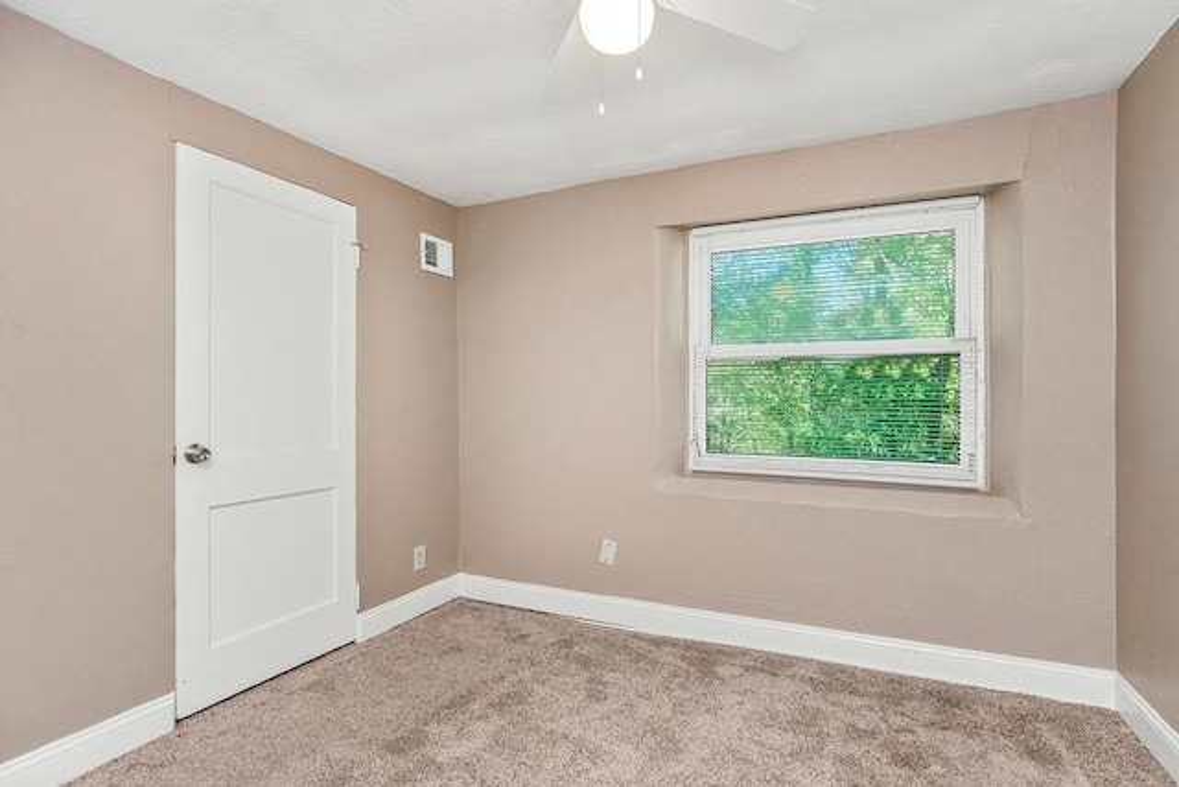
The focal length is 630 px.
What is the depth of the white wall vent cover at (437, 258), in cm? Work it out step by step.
Edge pixels: (421, 232), (453, 276)
Real size ≈ 29.2 cm
Size in the image = √((453 - 421)² + (276 - 232)²) = 54 px
Depth = focal length × real size / size in the image = 630 × 29.2 / 54 = 340.7 cm
